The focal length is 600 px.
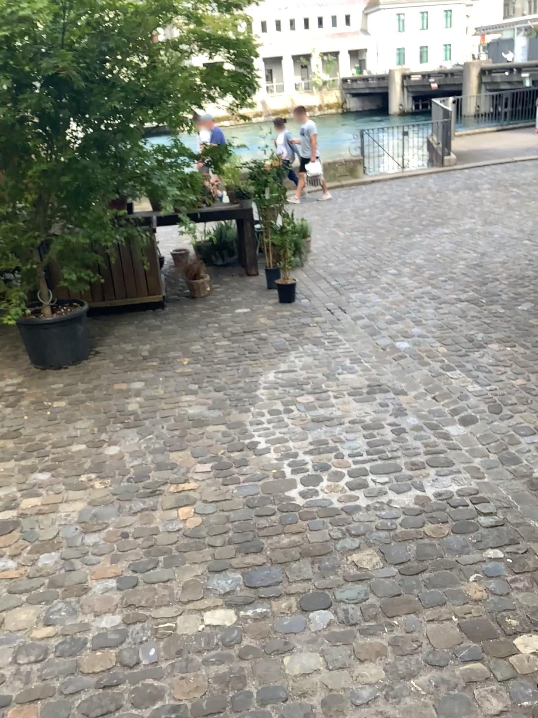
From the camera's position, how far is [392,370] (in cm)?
396

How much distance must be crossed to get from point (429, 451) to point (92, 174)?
2.71 m

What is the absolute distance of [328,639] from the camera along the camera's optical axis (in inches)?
75.1

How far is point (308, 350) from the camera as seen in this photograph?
443cm

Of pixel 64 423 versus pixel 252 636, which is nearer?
pixel 252 636

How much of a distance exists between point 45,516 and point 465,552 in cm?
178

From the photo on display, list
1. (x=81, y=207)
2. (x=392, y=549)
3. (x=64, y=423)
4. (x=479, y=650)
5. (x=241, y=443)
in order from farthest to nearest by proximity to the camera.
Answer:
(x=81, y=207)
(x=64, y=423)
(x=241, y=443)
(x=392, y=549)
(x=479, y=650)

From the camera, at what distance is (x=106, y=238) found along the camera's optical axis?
4.13 m

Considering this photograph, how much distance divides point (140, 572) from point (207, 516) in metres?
0.41

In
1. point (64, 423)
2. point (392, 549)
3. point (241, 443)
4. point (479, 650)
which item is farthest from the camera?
point (64, 423)

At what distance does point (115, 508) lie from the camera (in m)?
2.69

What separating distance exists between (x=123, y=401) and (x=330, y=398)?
1.31 metres

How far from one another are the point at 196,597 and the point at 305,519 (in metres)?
0.60

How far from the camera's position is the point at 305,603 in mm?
2059

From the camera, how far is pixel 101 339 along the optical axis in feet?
16.4

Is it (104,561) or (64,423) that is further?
(64,423)

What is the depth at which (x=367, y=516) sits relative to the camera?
8.23 feet

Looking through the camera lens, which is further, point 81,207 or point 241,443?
point 81,207

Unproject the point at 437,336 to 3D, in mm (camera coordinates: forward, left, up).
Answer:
(4457, -1260, 108)

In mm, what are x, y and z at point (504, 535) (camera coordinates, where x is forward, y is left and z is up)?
(2336, -922, -719)

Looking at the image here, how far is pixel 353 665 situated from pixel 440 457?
4.30ft

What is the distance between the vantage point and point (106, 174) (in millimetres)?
3934

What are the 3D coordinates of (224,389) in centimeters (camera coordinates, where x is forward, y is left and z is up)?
(387, 28, -25)
